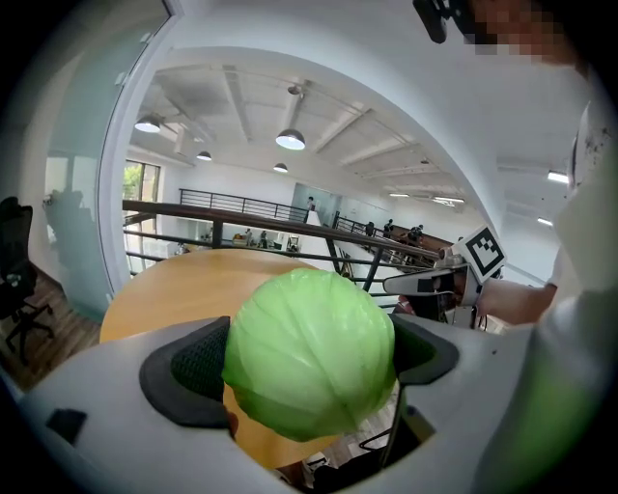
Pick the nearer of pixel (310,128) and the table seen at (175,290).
Looking at pixel (310,128) and the table seen at (175,290), the camera sits closer to the table seen at (175,290).

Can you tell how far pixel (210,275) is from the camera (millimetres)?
Pixel (210,275) appears at a camera distance of 550 mm.

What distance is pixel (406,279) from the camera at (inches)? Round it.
From the viewpoint of this photo, pixel (406,279) is 8 in away.

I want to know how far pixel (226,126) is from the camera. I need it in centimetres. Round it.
Looking through the camera, pixel (226,126) is about 266 cm away.

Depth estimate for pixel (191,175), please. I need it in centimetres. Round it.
From the viewpoint of this photo, pixel (191,175) is 326 cm away.

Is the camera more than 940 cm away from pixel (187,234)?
nope

